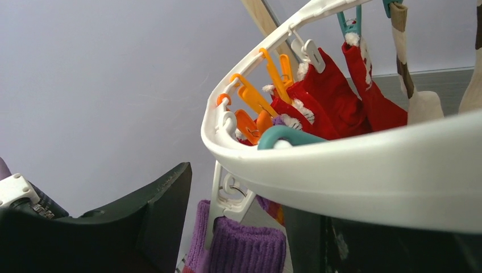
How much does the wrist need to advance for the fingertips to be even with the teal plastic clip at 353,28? Roughly 18.1 centimeters
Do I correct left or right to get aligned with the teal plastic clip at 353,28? Right
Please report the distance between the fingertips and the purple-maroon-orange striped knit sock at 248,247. Roughly 4.9 centimeters
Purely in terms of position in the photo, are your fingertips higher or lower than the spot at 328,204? Higher
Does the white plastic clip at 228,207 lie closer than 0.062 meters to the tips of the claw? Yes
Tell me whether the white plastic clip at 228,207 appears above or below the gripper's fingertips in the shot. Below
